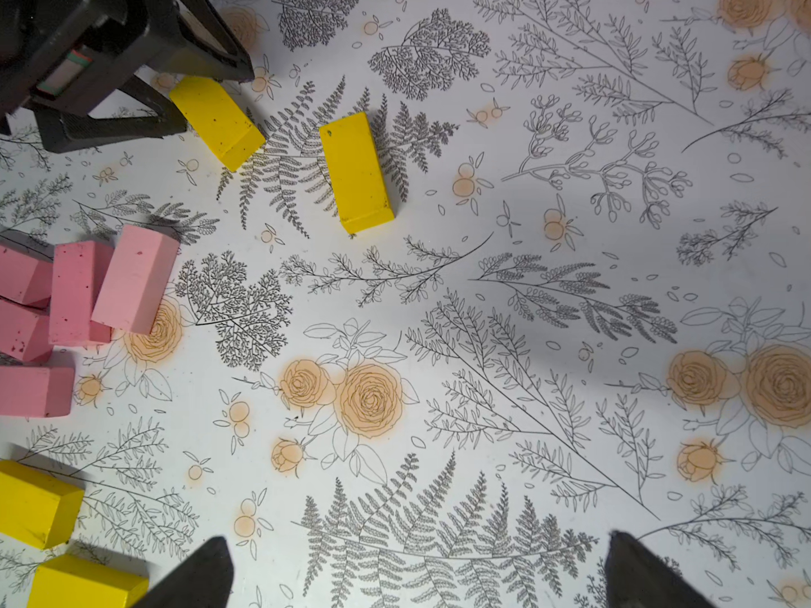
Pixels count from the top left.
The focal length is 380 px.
Reading the image from left to right, which do you come to first, the laid yellow block at [81, 594] or the small yellow block at [355, 172]? -> The laid yellow block.
Which way would a fan aimed from the small yellow block at [355, 172] at the laid yellow block at [81, 594] push the air, left or right as seen by the camera? -> Left.
